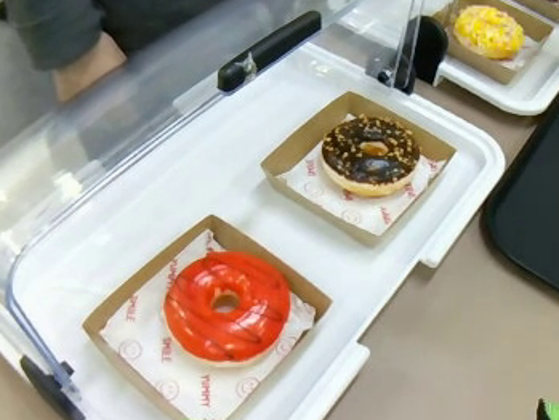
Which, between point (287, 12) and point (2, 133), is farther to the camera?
point (2, 133)

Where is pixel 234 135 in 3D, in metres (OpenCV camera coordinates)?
(-0.046, -0.075, 0.582)

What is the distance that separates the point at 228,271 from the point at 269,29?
0.183m

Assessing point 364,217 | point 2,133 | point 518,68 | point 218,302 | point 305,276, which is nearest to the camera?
point 218,302

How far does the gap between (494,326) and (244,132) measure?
0.307 m

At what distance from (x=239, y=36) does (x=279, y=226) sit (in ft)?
0.626

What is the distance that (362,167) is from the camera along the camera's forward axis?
531mm

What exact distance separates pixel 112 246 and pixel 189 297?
0.357 ft

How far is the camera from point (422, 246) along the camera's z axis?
0.488 m

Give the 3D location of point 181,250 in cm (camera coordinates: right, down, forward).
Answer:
(-8.2, 3.3, 48.1)

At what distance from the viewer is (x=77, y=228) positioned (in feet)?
1.667

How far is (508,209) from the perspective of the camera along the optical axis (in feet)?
1.788

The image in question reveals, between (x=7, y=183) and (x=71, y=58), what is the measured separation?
1.118 feet

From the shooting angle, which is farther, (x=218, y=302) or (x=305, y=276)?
(x=305, y=276)

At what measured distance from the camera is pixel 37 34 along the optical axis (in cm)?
58.7

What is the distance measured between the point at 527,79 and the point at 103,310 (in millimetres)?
549

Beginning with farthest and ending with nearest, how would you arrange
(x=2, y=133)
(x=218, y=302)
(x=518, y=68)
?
1. (x=2, y=133)
2. (x=518, y=68)
3. (x=218, y=302)

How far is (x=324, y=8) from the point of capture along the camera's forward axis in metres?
0.397

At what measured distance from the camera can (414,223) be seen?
517mm

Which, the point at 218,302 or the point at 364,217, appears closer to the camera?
the point at 218,302

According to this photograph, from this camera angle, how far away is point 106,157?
0.325 m

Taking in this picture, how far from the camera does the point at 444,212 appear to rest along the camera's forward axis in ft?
1.718

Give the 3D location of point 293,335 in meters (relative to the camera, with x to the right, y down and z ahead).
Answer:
(0.010, 0.097, 0.441)
